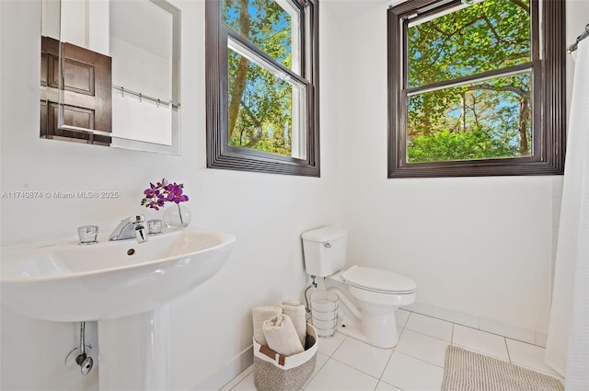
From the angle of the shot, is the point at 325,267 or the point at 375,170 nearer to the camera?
the point at 325,267

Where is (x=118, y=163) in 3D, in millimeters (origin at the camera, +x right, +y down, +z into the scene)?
(-614, -112, 886)

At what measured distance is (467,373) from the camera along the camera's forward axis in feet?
4.45

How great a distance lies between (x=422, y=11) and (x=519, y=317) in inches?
92.4

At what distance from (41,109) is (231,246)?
0.67 m

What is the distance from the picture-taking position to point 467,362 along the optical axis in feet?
4.74

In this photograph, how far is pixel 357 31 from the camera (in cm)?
226

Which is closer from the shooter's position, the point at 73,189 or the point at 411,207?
the point at 73,189

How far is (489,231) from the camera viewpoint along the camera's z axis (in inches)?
68.5

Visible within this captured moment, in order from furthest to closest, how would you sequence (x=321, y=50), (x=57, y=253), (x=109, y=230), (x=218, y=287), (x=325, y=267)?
(x=321, y=50)
(x=325, y=267)
(x=218, y=287)
(x=109, y=230)
(x=57, y=253)

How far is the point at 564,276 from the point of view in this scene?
4.43 ft

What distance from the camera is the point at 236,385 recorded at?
4.16ft

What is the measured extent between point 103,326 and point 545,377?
2.04 meters

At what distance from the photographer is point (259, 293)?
1459 mm

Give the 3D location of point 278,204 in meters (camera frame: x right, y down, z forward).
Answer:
(-0.10, 0.06, 1.60)

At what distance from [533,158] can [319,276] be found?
158 cm

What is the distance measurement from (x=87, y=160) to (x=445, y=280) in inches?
87.2

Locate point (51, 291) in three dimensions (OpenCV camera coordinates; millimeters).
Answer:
(-438, 173, 459)

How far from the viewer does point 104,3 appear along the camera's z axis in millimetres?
868

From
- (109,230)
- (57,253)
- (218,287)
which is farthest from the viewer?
(218,287)

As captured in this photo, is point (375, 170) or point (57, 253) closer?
point (57, 253)

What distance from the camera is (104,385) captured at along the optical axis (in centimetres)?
72

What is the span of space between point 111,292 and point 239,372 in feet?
3.66
